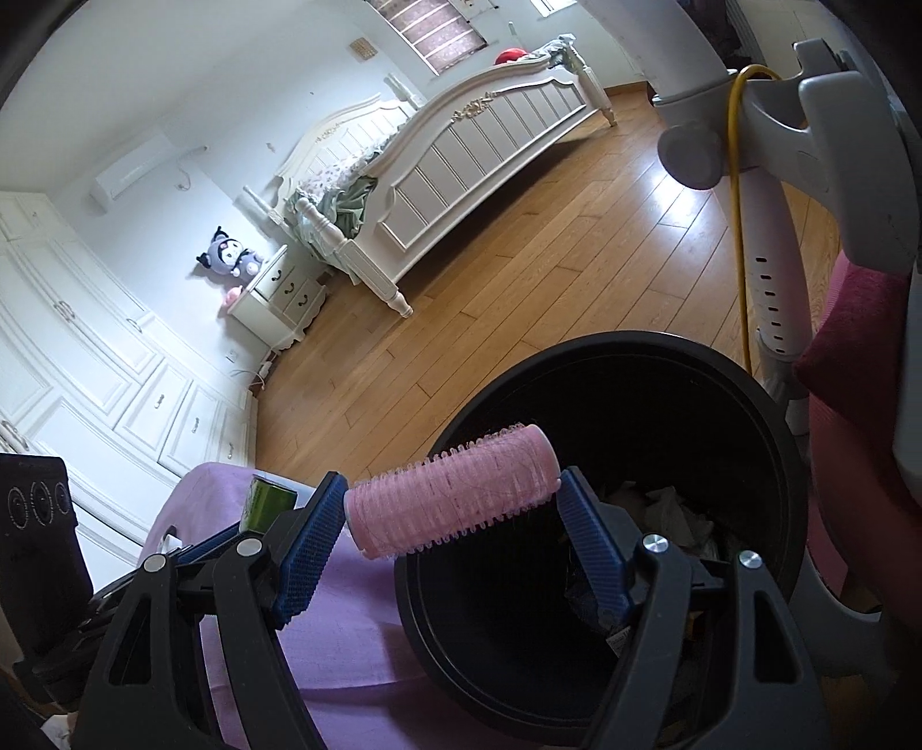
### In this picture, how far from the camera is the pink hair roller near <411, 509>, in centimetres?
10.7 centimetres

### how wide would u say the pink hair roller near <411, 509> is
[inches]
1.1 inches

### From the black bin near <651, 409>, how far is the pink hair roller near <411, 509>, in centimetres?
23.8 centimetres

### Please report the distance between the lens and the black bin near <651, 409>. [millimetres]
263 millimetres

